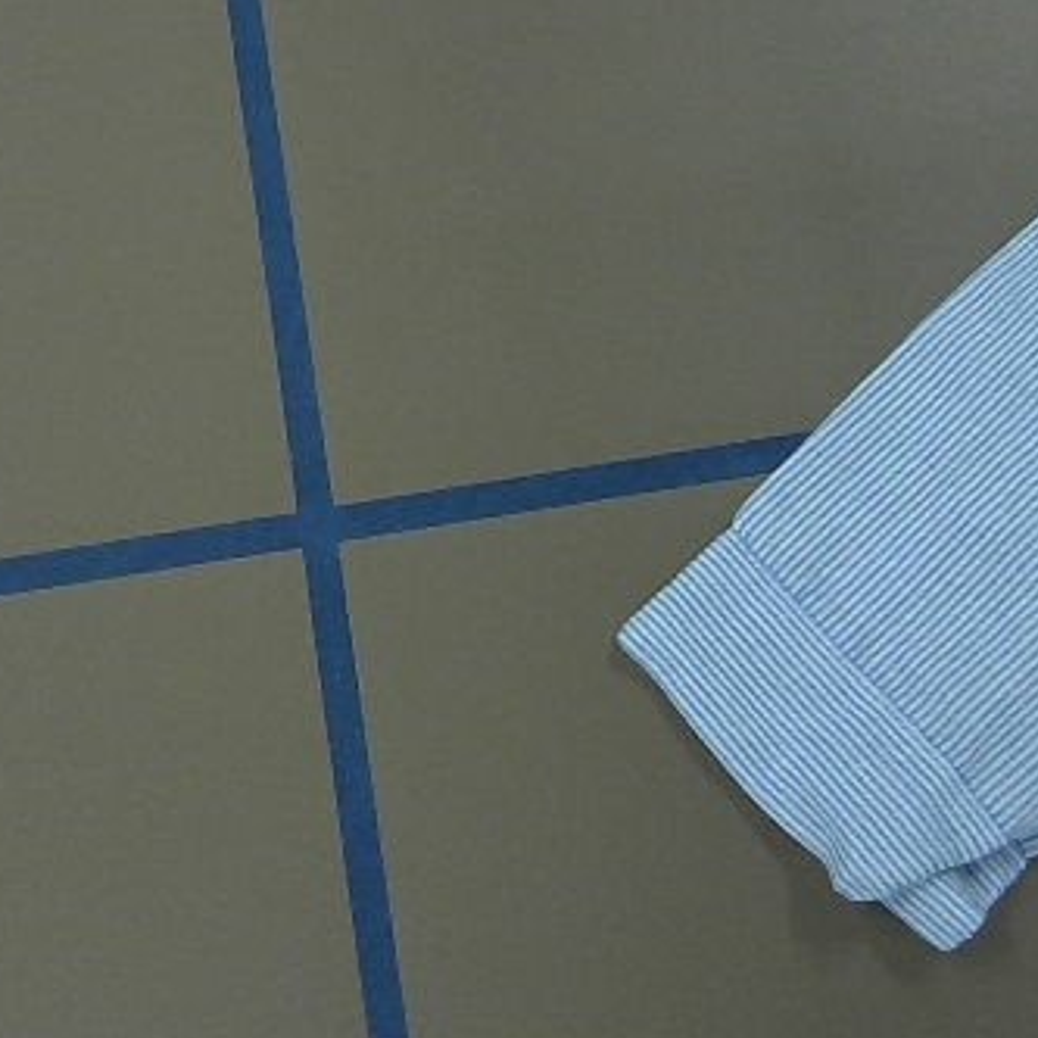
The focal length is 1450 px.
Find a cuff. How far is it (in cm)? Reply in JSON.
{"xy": [796, 721], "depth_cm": 38.5}
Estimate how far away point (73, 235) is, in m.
0.415
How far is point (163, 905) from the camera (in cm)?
37.3
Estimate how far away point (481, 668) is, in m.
0.389
